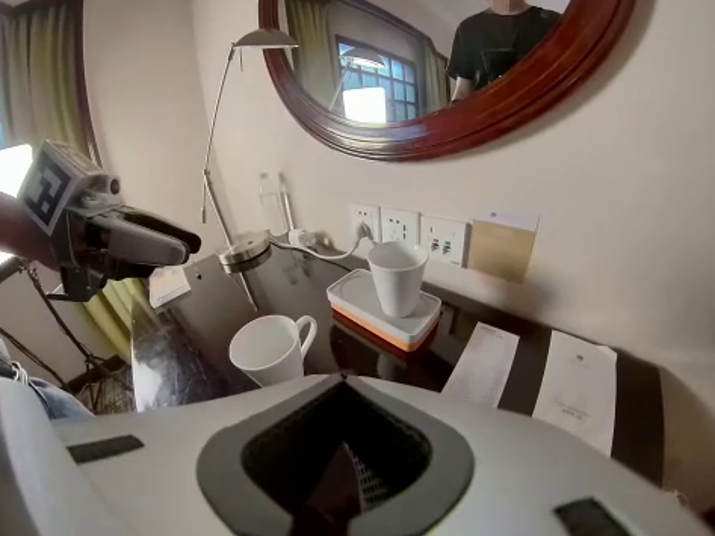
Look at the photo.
The small white ceramic cup at 398,254 measures 2.5 inches across.
Physically, the small white ceramic cup at 398,254 is about 4.4 inches in length.
The small white ceramic cup at 398,254 lies at roughly 13.4 inches from the camera.
